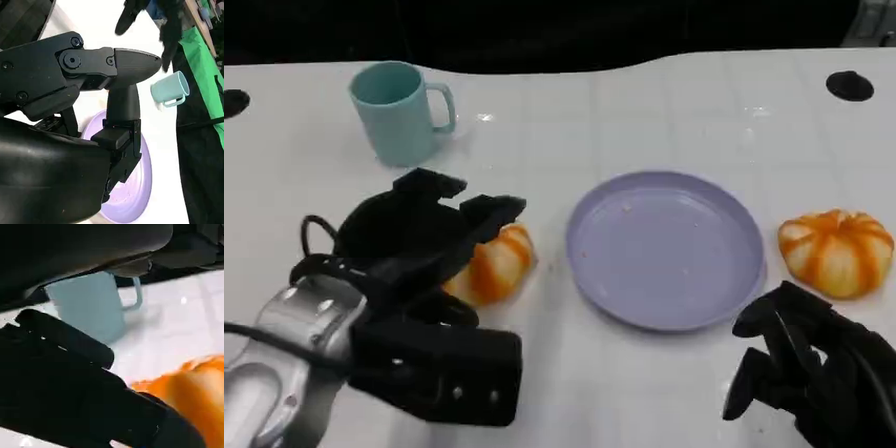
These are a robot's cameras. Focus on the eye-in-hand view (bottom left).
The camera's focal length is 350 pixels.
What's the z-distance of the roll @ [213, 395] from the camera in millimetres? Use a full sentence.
The estimated depth of the roll @ [213, 395] from the camera is 222 millimetres.
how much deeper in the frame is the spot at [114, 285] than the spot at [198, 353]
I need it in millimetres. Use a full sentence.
Relative to the camera, the spot at [114, 285] is deeper than the spot at [198, 353] by 67 millimetres.
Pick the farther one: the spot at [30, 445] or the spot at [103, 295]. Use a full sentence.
Of the spot at [30, 445] and the spot at [103, 295], the one farther from the camera is the spot at [103, 295].
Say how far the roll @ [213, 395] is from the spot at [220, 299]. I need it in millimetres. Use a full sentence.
The segment joining the roll @ [213, 395] and the spot at [220, 299] has a length of 239 millimetres.
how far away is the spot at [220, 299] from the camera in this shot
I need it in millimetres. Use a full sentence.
The spot at [220, 299] has a depth from the camera of 433 millimetres.
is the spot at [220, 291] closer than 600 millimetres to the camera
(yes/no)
Yes
